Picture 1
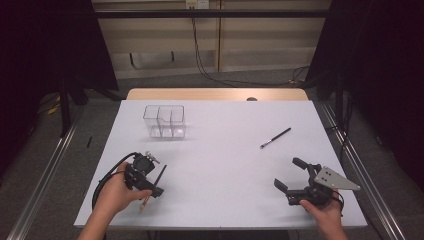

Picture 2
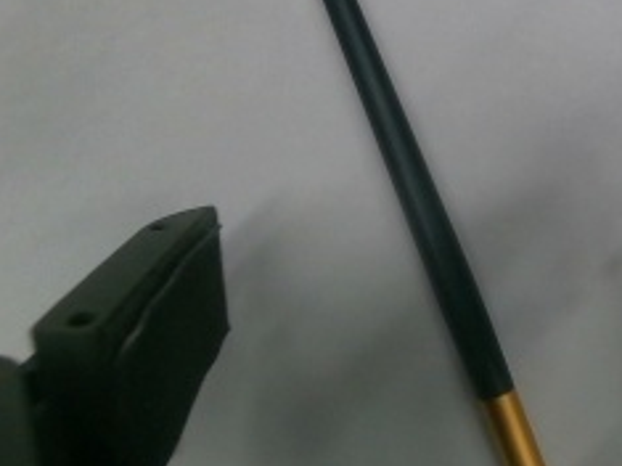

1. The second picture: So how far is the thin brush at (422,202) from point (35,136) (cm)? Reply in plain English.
Best guess: 8.6 cm.
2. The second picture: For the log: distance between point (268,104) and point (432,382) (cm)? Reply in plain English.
Estimated: 7.3 cm.
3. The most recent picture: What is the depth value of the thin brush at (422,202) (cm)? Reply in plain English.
Maybe 12.5 cm.
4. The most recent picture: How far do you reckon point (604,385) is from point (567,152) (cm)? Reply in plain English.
Looks like 5.5 cm.
